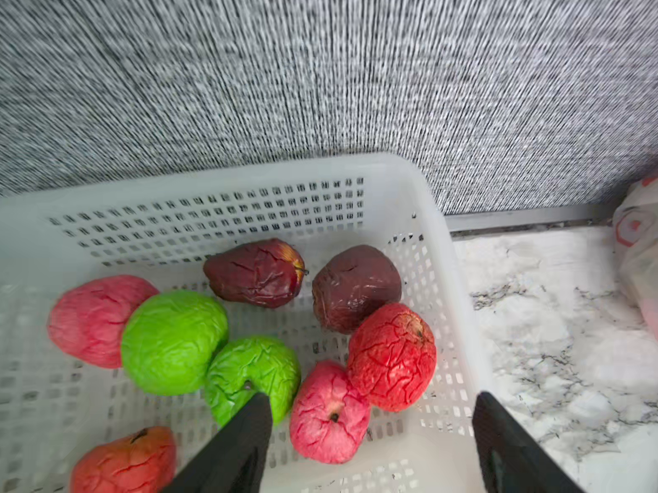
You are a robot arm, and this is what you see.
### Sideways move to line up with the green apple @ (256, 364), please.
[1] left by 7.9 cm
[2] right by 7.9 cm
1

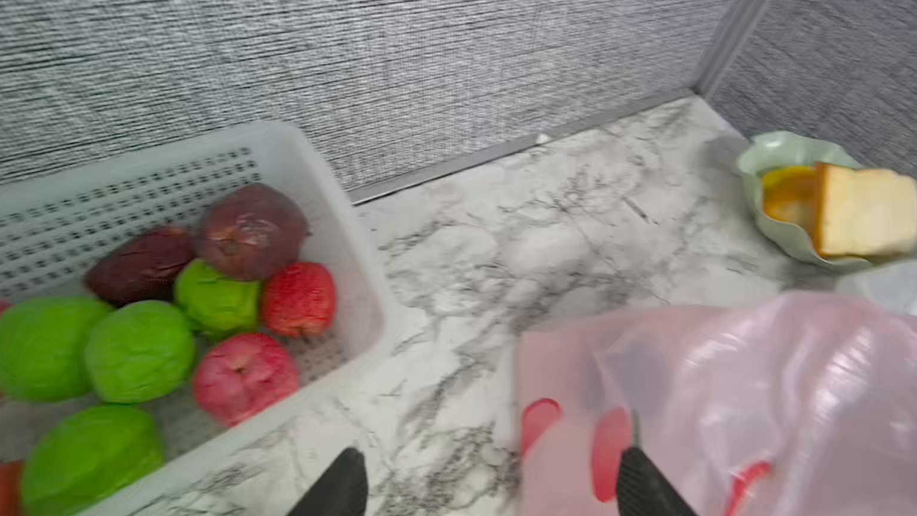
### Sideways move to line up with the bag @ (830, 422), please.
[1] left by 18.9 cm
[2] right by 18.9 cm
2

